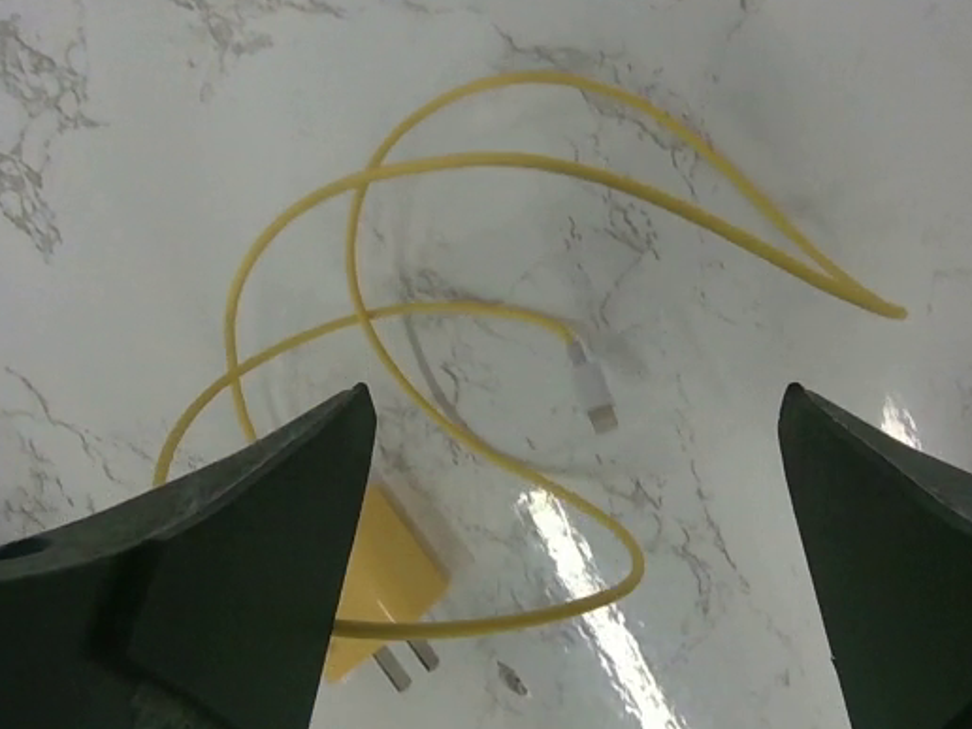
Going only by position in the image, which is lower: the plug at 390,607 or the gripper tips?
The plug at 390,607 is lower in the image.
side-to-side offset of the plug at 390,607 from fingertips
Should be 53 mm to the left.
